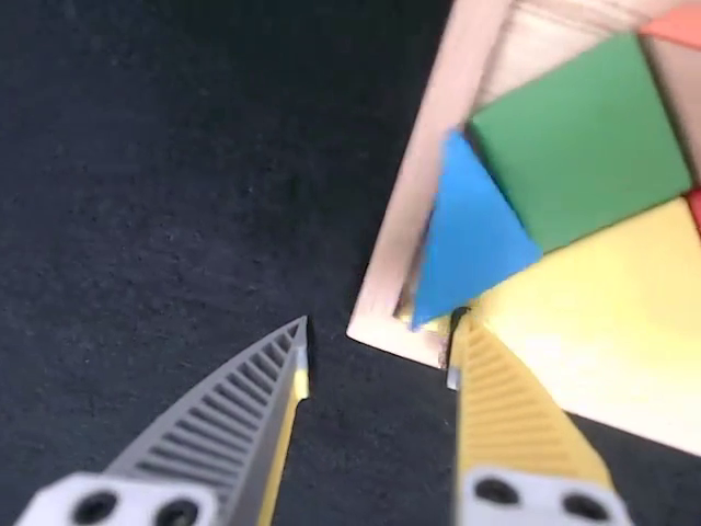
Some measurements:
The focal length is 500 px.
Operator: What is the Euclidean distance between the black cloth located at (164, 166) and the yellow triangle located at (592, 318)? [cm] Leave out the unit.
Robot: 11.1
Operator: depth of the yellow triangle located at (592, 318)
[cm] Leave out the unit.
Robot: 11.9
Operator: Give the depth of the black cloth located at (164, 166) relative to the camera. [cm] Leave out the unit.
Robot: 12.7
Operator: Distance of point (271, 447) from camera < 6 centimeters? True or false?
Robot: False
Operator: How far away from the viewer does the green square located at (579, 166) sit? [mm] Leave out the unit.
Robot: 108
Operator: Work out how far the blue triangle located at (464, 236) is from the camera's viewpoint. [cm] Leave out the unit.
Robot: 11.3
